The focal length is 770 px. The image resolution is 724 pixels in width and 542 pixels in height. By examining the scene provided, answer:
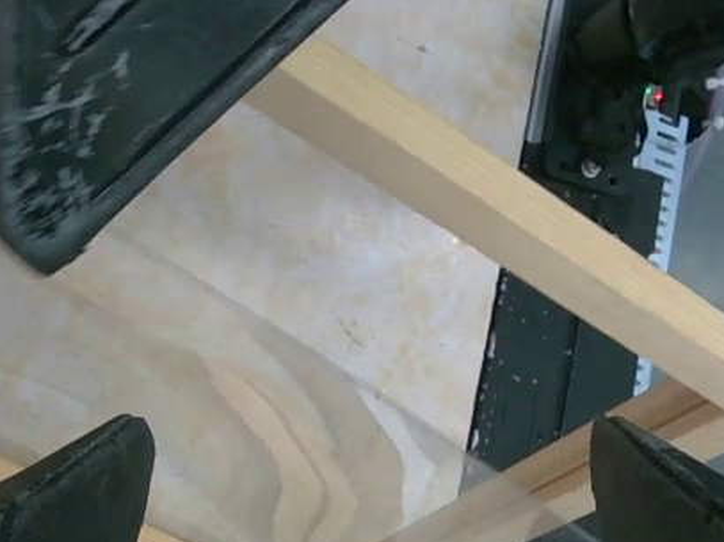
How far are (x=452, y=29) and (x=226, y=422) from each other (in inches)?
11.82

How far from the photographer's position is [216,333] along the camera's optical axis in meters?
0.460

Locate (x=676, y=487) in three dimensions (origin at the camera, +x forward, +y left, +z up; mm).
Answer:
(102, -43, -30)

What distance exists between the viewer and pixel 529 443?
1.692 feet

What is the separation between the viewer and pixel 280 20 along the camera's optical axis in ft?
0.425

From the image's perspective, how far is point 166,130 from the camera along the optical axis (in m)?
0.126

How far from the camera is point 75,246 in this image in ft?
0.410

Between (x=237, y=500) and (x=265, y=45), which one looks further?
(x=237, y=500)

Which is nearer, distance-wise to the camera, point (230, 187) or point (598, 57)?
point (230, 187)

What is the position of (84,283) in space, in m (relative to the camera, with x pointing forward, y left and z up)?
(0.440, 0.158, -0.008)

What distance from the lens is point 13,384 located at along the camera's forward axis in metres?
0.422

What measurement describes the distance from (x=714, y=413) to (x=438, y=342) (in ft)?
0.974

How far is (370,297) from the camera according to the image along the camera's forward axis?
19.42 inches

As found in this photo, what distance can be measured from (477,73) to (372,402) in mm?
234

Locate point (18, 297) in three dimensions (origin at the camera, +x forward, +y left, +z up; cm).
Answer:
(42.8, 19.1, -1.5)

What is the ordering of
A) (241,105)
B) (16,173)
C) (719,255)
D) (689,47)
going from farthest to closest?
(719,255)
(241,105)
(689,47)
(16,173)

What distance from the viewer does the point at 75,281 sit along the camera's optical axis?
438mm

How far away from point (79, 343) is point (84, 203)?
33.6cm

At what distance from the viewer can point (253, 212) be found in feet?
1.560

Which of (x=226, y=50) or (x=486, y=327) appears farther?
(x=486, y=327)

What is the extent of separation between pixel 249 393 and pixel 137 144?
351 mm

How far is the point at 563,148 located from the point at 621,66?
0.209 ft

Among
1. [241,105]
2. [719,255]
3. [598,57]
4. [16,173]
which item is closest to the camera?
[16,173]
